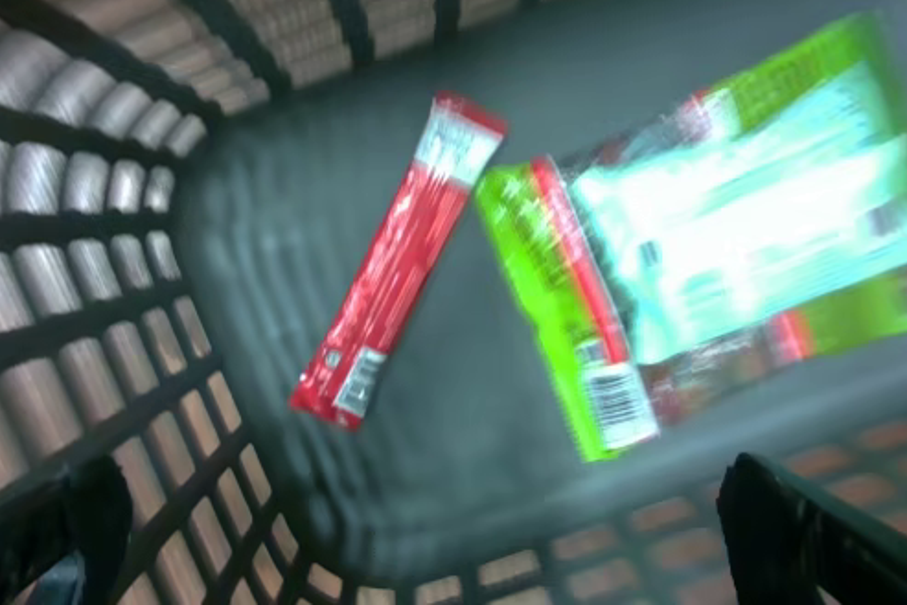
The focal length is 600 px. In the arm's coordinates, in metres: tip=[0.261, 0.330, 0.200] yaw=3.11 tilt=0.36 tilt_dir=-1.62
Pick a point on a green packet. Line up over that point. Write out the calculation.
Green packet: at (731, 245)
Spot straight below the gripper: (424, 313)
Gap right in the picture ~ 0.123 m
Gap up in the picture ~ 0.033 m
Picture right, in the arm's axes = (cos(yaw), sin(yaw)) = (cos(3.11), sin(3.11)) = (-1.000, 0.032)
Picture up, in the arm's axes = (-sin(yaw), cos(yaw)) = (-0.032, -1.000)
Move = gap right * picture right + gap up * picture up = 0.123 * (-1.000, 0.032) + 0.033 * (-0.032, -1.000) = (-0.124, -0.029) m
Target = tip + move = (0.261, 0.330) + (-0.124, -0.029) = (0.137, 0.301) m
Distance to move = sqrt((-0.124)**2 + (-0.029)**2) = 0.127 m
Lined up to begin with (within 0.02 m)? 0.127 >= 0.02, so no
